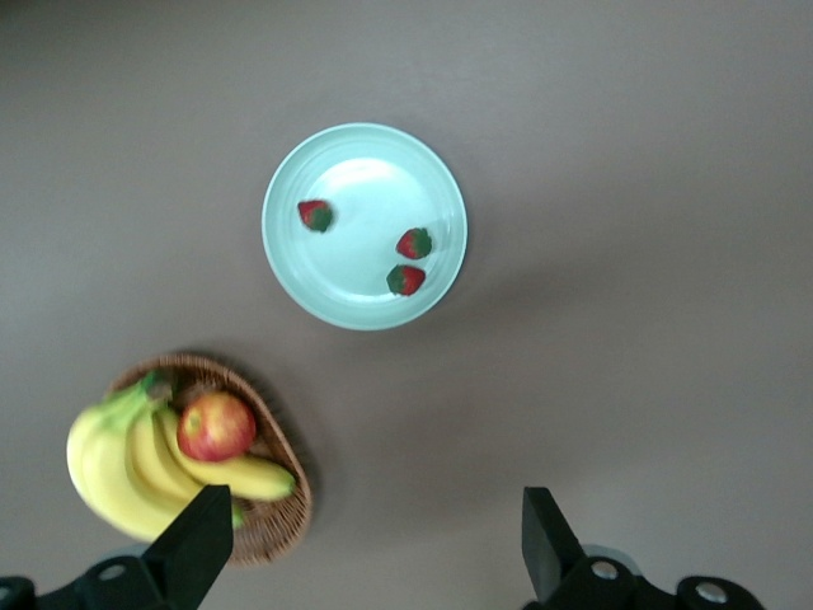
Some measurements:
The span of the pale mint plate @ (385, 184) from edge to edge is one hundred ninety-eight millimetres.
The distance from the camera to the brown wicker basket @ (275, 526) is five hundred ninety-five millimetres.
